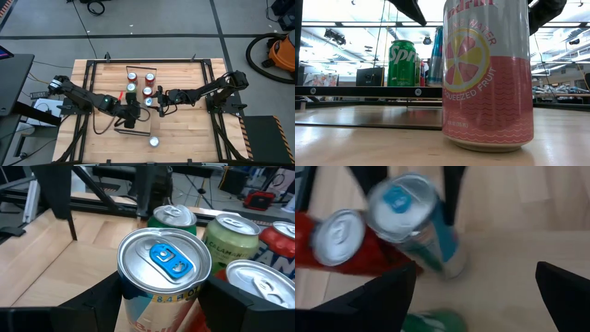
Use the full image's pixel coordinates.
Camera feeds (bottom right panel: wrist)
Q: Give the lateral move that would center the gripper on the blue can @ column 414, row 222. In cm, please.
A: Close to 4.1 centimeters to the left.
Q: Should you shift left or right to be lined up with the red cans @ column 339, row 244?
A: Looks like left.
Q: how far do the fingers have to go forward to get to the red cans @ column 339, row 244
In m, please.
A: 0.064 meters.
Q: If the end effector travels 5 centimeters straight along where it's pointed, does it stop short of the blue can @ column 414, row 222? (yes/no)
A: No
